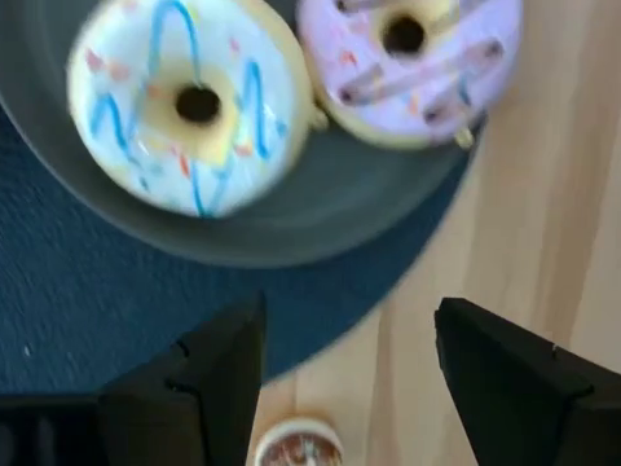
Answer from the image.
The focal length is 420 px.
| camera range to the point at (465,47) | 146 millimeters |
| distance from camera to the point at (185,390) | 58 millimeters |
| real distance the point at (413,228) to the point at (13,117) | 170 millimeters |
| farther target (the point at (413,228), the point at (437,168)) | the point at (413,228) |
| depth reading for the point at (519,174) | 209 millimeters |
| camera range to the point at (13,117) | 143 millimeters |
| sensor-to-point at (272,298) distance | 208 millimeters |
